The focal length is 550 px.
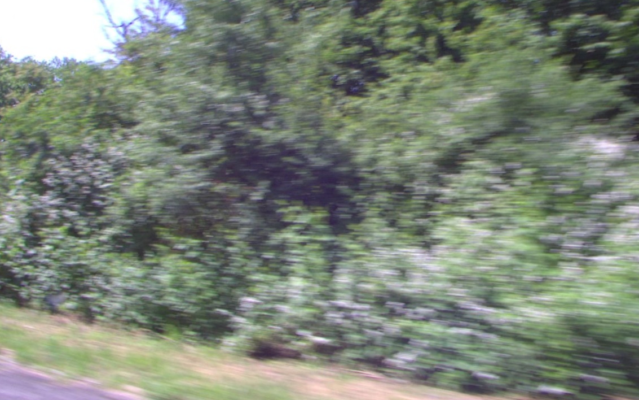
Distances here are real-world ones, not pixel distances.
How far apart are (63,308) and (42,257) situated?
145cm

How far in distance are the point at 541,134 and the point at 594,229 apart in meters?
1.61

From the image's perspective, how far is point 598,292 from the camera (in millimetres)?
6167

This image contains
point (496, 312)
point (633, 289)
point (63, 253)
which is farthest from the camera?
point (63, 253)

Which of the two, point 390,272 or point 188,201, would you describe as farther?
point 188,201

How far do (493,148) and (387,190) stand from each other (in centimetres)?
205

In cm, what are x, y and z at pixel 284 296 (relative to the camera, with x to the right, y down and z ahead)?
(-50, 134, 799)

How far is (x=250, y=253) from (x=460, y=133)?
3.88m

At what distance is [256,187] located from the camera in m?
10.4

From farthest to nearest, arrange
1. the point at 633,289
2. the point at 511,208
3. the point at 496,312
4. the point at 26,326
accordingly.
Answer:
the point at 511,208
the point at 26,326
the point at 496,312
the point at 633,289

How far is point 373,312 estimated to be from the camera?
674cm

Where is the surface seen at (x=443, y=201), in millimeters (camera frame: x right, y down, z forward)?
(1973, 22, 8782)

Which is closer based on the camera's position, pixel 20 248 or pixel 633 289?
pixel 633 289

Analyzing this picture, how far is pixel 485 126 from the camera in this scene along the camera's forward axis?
347 inches

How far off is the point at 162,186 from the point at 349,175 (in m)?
3.00

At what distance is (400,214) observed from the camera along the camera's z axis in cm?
921

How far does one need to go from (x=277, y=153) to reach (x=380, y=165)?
1822mm

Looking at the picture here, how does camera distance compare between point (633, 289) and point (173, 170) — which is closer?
point (633, 289)

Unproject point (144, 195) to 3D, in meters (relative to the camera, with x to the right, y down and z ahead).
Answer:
(-3.12, -0.06, 9.95)

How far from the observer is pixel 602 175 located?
7709 mm

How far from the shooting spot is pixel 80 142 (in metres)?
11.5

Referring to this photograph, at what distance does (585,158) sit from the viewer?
7.97 metres

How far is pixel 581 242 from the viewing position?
7.02 m
